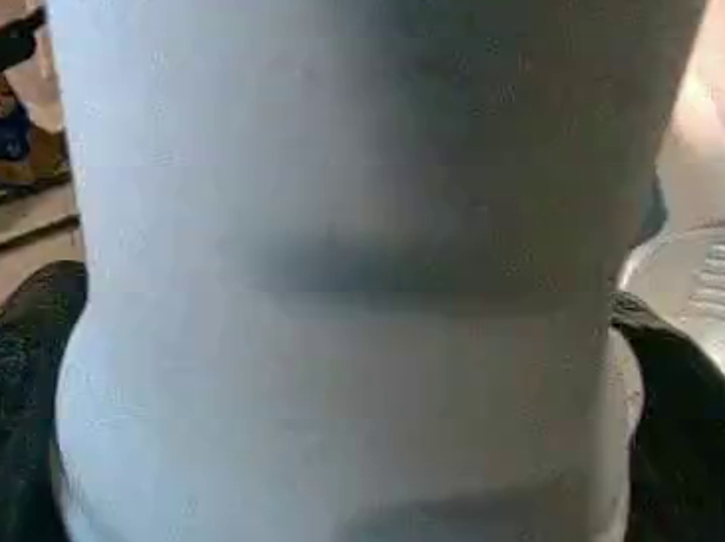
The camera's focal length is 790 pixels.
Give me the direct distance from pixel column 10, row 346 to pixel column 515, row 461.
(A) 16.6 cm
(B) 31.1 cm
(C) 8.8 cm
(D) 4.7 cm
D
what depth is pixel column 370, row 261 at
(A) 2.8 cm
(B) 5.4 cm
B
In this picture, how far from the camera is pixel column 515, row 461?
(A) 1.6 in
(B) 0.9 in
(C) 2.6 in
C
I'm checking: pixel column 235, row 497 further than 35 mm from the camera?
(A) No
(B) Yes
B
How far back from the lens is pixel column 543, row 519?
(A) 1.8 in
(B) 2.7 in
B
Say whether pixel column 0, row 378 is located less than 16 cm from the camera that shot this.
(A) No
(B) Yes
B
